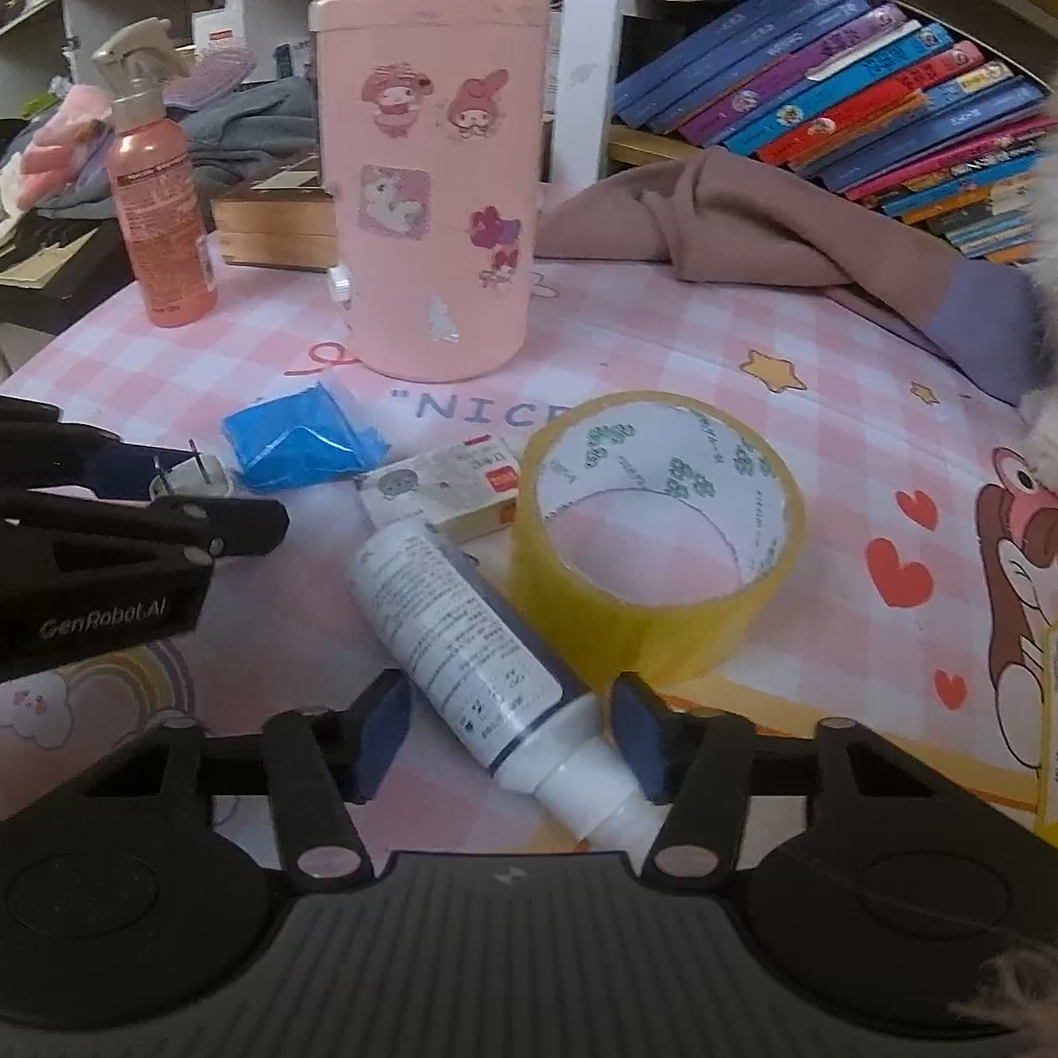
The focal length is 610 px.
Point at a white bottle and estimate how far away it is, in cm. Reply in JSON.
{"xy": [520, 710], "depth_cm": 13.6}
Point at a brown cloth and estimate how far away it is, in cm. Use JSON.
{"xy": [728, 218], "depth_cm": 33.5}
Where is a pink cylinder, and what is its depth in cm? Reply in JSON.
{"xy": [430, 89], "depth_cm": 15.6}
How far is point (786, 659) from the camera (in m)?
0.181
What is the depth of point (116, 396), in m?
0.245
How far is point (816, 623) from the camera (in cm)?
19.0
